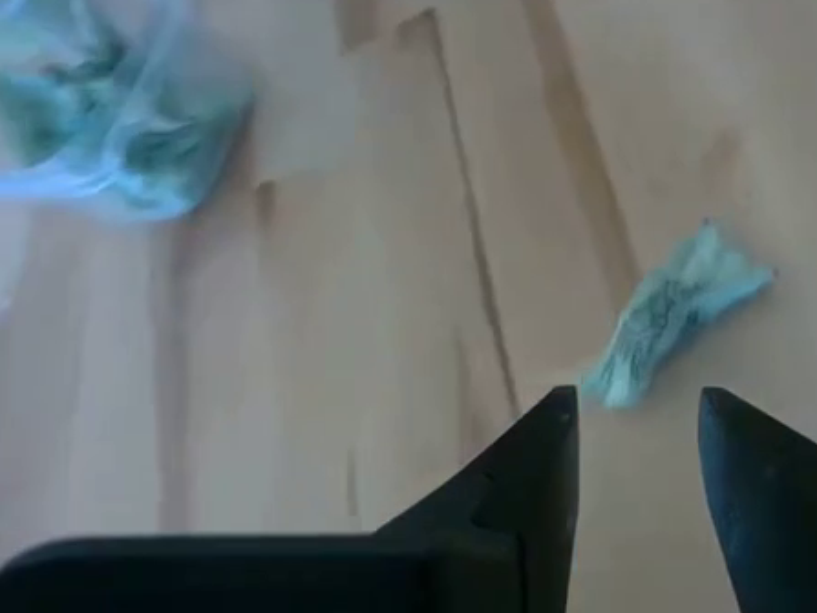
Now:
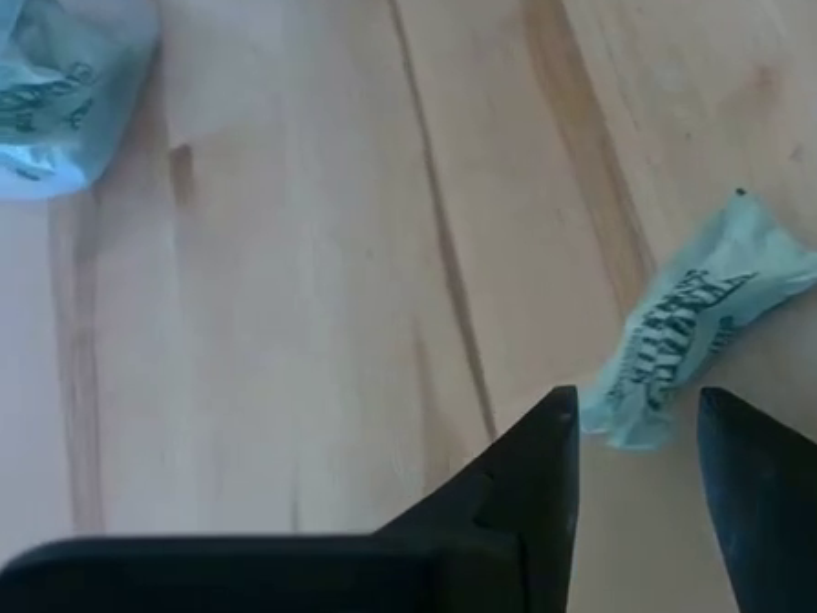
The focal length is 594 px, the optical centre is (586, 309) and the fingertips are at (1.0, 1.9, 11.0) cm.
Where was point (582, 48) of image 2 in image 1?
[592, 118]
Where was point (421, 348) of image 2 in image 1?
[459, 343]
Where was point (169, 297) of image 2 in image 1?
[251, 302]
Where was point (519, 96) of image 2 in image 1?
[544, 152]
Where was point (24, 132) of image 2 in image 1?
[146, 169]
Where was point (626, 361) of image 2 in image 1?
[617, 345]
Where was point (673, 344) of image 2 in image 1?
[651, 332]
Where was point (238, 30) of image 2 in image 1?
[317, 96]
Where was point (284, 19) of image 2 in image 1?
[355, 90]
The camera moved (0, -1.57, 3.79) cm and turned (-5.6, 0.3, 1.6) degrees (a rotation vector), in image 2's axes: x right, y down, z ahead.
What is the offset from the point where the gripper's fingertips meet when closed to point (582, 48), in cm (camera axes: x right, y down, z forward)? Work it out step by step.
In image 1: (592, 118)
Lens distortion: small
With the camera's turn undone = (592, 118) rotated by (5.6, -0.3, -1.6) degrees = (583, 52)
Disparity in y = 52 - 48 = 4 px, too small to triangulate
Estimated depth ≈ 14.0 cm
Right of the camera = (x - centre x) × depth / focal length = (582 - 586) × 14.0 / 594 = -0.1 cm
Down from the camera = (y - centre y) × depth / focal length = (48 - 309) × 14.0 / 594 = -6.2 cm
From the fingertips = (right, down, depth) - fingertips = (-0.1, -6.2, 14.0) - (1.0, 1.9, 11.0) = (-1.1, -8.1, 3.0) cm
Would the fingertips close on that exact spot? no
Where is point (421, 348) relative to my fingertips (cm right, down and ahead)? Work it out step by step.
In image 1: (459, 343)
Lens distortion: small
With the camera's turn undone = (459, 343) rotated by (5.6, -0.3, -1.6) degrees = (456, 288)
Disparity in y = 288 - 348 = -60 px
Pixels from centre = 288 - 309 = -21 px
Depth = (focal length × move down - pixels from centre × move ahead) / disparity = (594 × (-1.57) - (-21) × 3.79) / (-60) = (-932.58 - (-79.59)) / (-60) = -852.99 / (-60) = 14.2 cm
Right of the camera = (x - centre x) × depth / focal length = (421 - 586) × 14.2 / 594 = -3.9 cm
Down from the camera = (y - centre y) × depth / focal length = (348 - 309) × 14.2 / 594 = 0.9 cm
From the fingertips = (right, down, depth) - fingertips = (-3.9, 0.9, 14.2) - (1.0, 1.9, 11.0) = (-4.9, -1.0, 3.2) cm
Would the fingertips close on that exact spot? no
